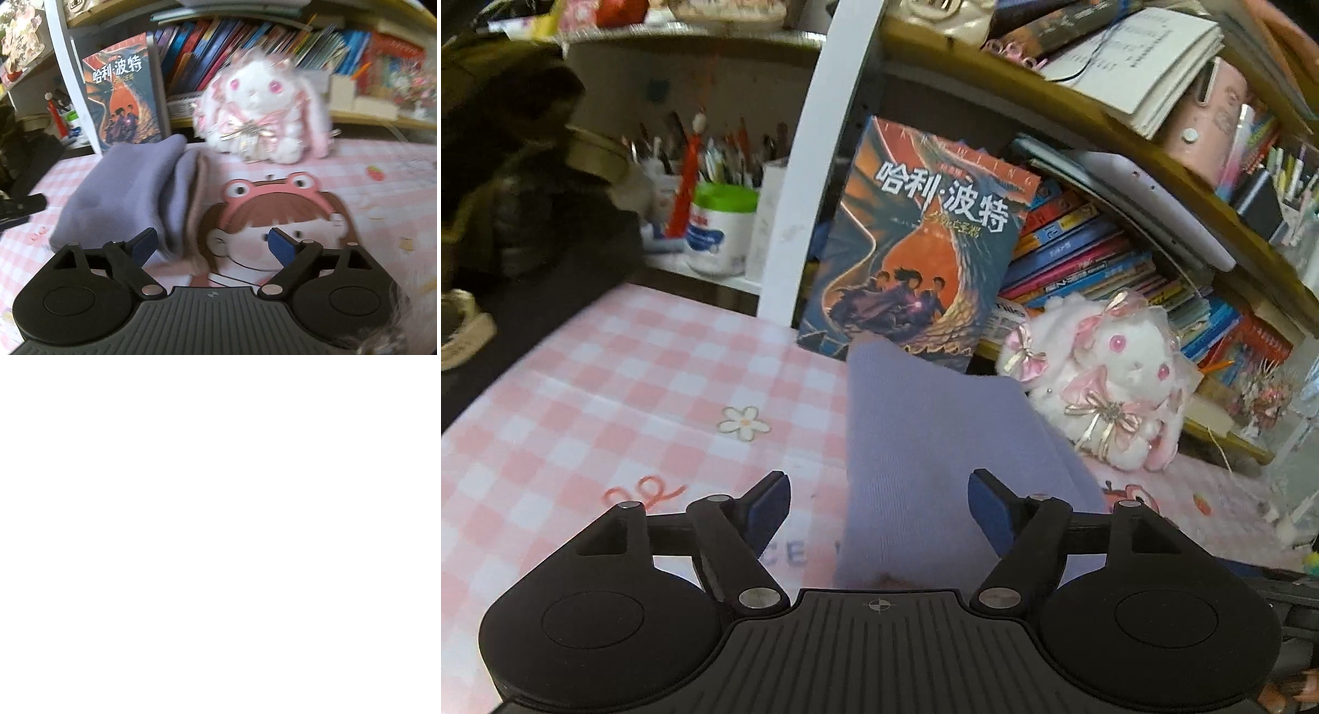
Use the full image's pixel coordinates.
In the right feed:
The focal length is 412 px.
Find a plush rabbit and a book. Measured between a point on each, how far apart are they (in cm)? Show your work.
Plush rabbit: at (1107, 379), depth ≈ 36.8 cm
Book: at (917, 243), depth ≈ 34.8 cm
Difference in the image plane ≈ 23.1 cm
Depth difference = 36.8 - 34.8 = 2.0 cm
Straight-line distance = √(difference in the image plane² + depth difference²) = √(23.1² + 2.0²) = 23.2 cm
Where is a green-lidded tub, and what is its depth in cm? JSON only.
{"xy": [722, 228], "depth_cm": 42.1}
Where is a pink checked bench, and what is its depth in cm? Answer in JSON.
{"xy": [606, 386], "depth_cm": 26.6}
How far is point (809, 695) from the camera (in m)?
0.040
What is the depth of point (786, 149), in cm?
51.0
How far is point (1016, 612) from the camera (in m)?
0.056
